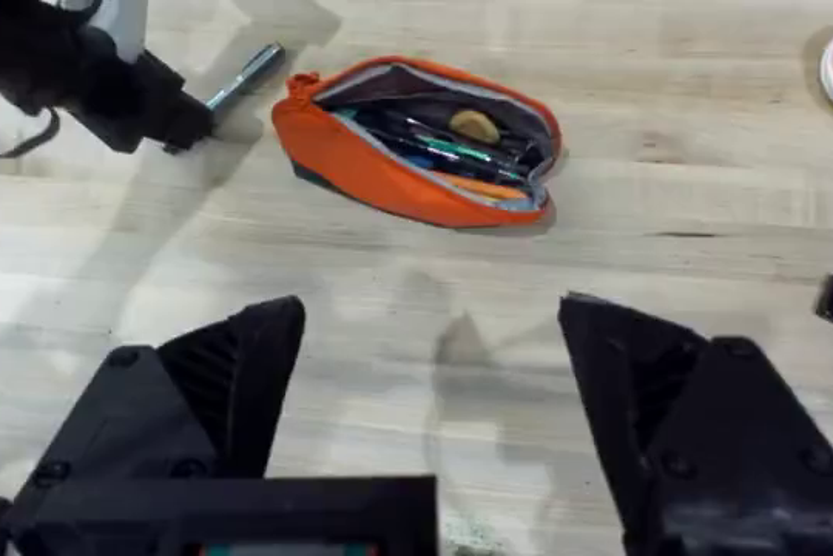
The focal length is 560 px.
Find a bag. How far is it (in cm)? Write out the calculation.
Position in the image: (347, 155)
Edge pixels: (280, 102), (545, 174)
Size in the image = sqrt((545 - 280)^2 + (174 - 102)^2) = 275 px
Physical size: about 20.9 cm
Distance from the camera = focal length * physical size / size in the image = 560 * 20.9 / 275 = 42.6 cm
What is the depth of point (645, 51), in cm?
47.3
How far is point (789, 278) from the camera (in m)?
0.438
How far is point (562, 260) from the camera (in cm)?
46.1
